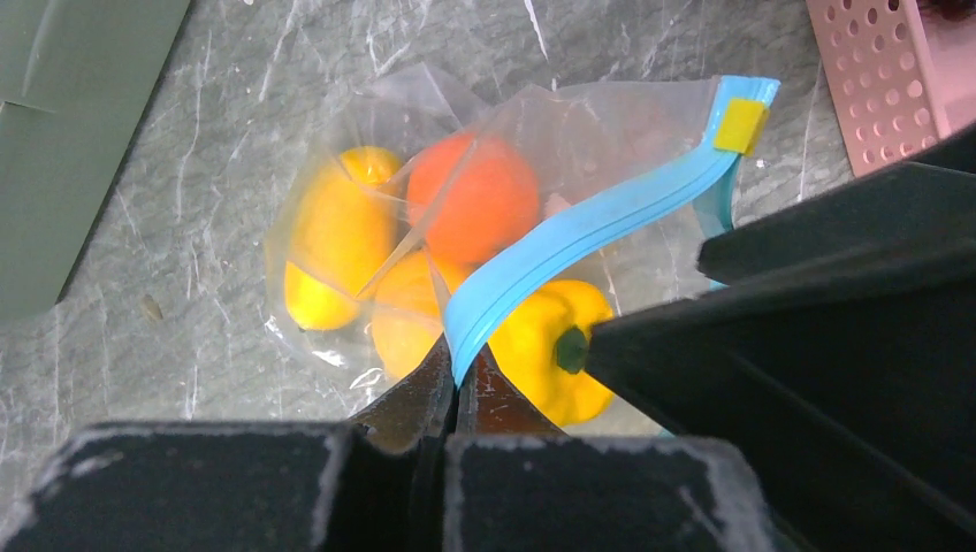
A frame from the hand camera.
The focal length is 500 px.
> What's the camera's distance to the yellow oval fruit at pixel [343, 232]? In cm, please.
30.3 centimetres
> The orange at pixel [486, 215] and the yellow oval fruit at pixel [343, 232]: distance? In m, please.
0.090 metres
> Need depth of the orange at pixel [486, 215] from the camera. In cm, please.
28.2 centimetres
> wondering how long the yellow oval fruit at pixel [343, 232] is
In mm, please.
120 millimetres
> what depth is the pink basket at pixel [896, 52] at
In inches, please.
9.9 inches
